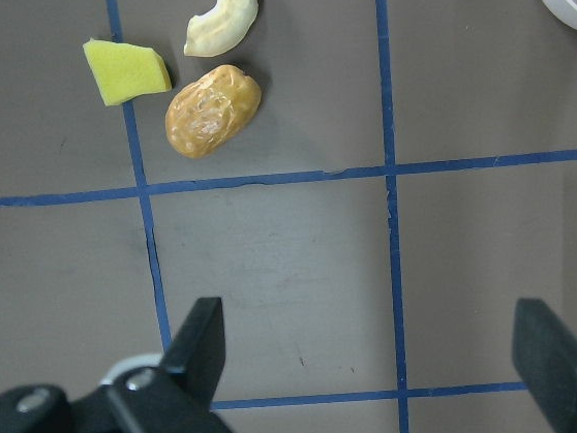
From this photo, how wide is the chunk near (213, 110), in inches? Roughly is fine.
2
